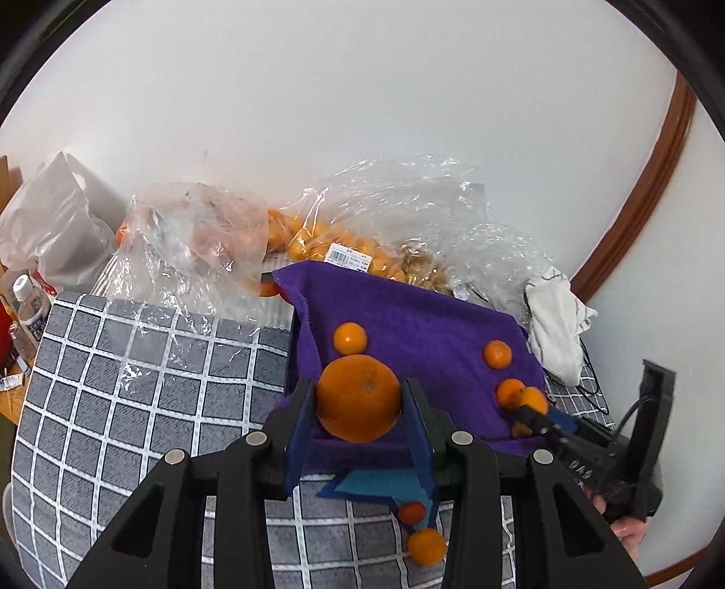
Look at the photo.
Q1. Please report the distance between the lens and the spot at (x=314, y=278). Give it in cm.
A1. 30.8 centimetres

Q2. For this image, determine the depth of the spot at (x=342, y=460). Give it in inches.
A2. 7.5 inches

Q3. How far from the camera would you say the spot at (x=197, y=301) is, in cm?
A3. 24.8 centimetres

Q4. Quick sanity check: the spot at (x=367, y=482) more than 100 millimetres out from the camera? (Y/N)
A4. Y

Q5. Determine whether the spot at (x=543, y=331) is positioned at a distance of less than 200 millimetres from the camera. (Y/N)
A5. N

